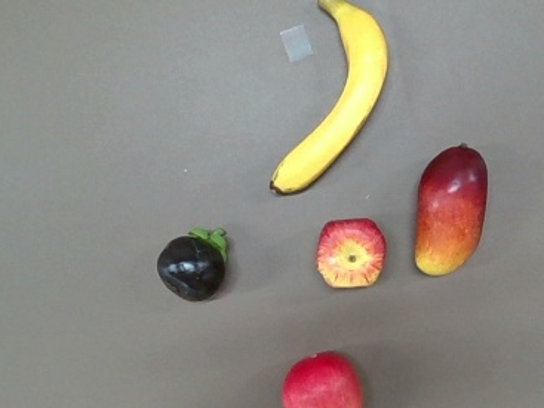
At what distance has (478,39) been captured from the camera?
538 mm

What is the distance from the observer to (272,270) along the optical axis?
0.574 m

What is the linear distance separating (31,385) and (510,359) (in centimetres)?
49.1

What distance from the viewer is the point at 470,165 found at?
0.497 m

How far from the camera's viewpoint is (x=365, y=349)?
568 mm

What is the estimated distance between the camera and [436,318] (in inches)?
21.97

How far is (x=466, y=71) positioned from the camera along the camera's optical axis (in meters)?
0.541

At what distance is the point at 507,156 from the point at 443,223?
0.108 metres

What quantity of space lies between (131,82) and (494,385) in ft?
1.539

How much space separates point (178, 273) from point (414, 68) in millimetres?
292

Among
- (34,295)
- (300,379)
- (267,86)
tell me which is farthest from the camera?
(34,295)

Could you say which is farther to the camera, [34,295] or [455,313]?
[34,295]

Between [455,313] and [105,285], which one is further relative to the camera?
[105,285]

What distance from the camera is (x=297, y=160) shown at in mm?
537

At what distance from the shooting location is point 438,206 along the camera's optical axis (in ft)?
1.640

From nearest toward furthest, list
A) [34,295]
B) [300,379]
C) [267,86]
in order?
[300,379] → [267,86] → [34,295]

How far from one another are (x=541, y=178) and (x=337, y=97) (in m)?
0.216

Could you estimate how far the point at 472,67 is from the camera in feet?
1.774

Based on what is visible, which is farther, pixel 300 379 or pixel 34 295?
pixel 34 295

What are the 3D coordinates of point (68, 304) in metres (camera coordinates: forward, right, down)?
(0.598, -0.201, 0.102)

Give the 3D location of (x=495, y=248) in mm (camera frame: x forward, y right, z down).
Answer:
(547, 222, 44)

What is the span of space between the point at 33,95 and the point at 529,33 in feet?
1.574

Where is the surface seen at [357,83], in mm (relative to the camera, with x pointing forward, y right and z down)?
(526, 80, -109)
